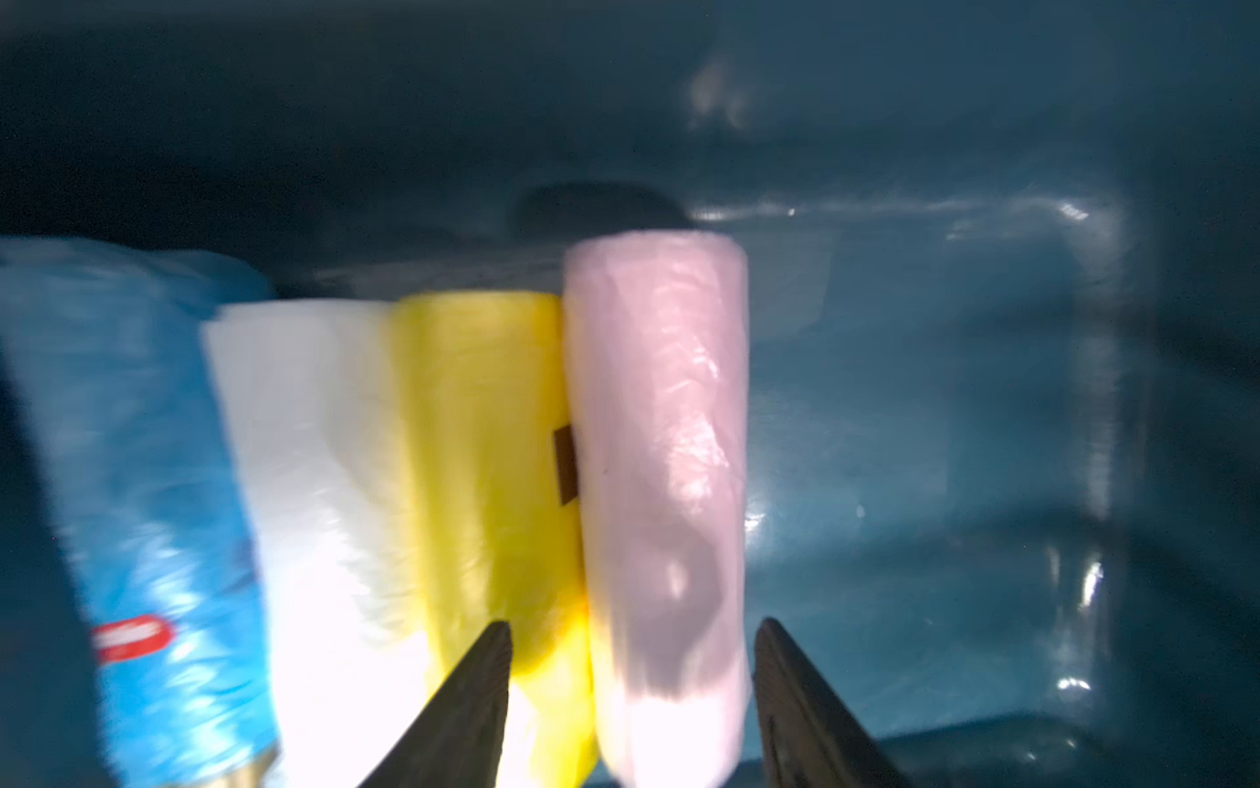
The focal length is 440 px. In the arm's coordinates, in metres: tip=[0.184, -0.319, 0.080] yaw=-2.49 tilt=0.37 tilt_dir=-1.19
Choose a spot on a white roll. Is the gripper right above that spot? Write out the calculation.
White roll: pixel (307, 478)
Spot straight below the gripper: (627, 623)
Gap right in the picture: about -0.072 m
Gap up in the picture: about 0.031 m
Picture right, in the arm's axes = (cos(yaw), sin(yaw)) = (cos(-2.49), sin(-2.49)) = (-0.795, -0.606)
Picture up, in the arm's axes = (-sin(yaw), cos(yaw)) = (0.606, -0.795)
Move = gap right * picture right + gap up * picture up = -0.072 * (-0.795, -0.606) + 0.031 * (0.606, -0.795) = (0.076, 0.019) m
New position = tip + move = (0.184, -0.319) + (0.076, 0.019) = (0.260, -0.300) m
Length of the move = sqrt(0.076^2 + 0.019^2) = 0.078 m
Lined up (within 0.02 m)? 0.078 >= 0.02, so no
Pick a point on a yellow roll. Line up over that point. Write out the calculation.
Yellow roll: pixel (484, 444)
Spot straight below the gripper: (627, 623)
Gap right in the picture: about -0.032 m
Gap up in the picture: about 0.038 m
Picture right, in the arm's axes = (cos(yaw), sin(yaw)) = (cos(-2.49), sin(-2.49)) = (-0.795, -0.606)
Picture up, in the arm's axes = (-sin(yaw), cos(yaw)) = (0.606, -0.795)
Move = gap right * picture right + gap up * picture up = -0.032 * (-0.795, -0.606) + 0.038 * (0.606, -0.795) = (0.048, -0.011) m
New position = tip + move = (0.184, -0.319) + (0.048, -0.011) = (0.232, -0.330) m
Length of the move = sqrt(0.048^2 + (-0.011)^2) = 0.049 m
Lined up before moving (within 0.02 m)? 0.049 >= 0.02, so no
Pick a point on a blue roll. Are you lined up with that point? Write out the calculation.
Blue roll: pixel (136, 478)
Spot straight below the gripper: (627, 623)
Gap right in the picture: about -0.108 m
Gap up in the picture: about 0.032 m
Picture right, in the arm's axes = (cos(yaw), sin(yaw)) = (cos(-2.49), sin(-2.49)) = (-0.795, -0.606)
Picture up, in the arm's axes = (-sin(yaw), cos(yaw)) = (0.606, -0.795)
Move = gap right * picture right + gap up * picture up = -0.108 * (-0.795, -0.606) + 0.032 * (0.606, -0.795) = (0.105, 0.040) m
New position = tip + move = (0.184, -0.319) + (0.105, 0.040) = (0.289, -0.279) m
Length of the move = sqrt(0.105^2 + 0.040^2) = 0.112 m
Lined up (within 0.02 m)? 0.112 >= 0.02, so no
